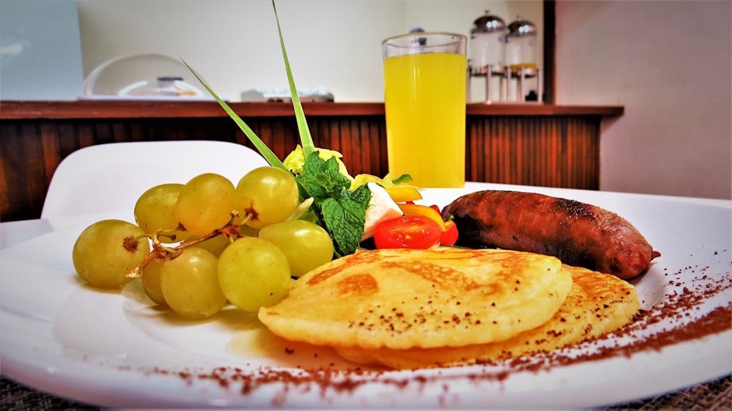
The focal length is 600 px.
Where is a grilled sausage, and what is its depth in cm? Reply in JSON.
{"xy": [552, 229], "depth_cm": 24.1}
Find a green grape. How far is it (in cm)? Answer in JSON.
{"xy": [109, 252], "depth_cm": 18.6}
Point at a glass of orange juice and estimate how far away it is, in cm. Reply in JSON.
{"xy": [425, 107], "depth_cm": 42.7}
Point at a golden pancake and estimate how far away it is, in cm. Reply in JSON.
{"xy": [419, 299], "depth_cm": 16.2}
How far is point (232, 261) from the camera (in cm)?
17.4
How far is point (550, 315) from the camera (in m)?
0.16
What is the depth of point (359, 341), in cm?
14.6
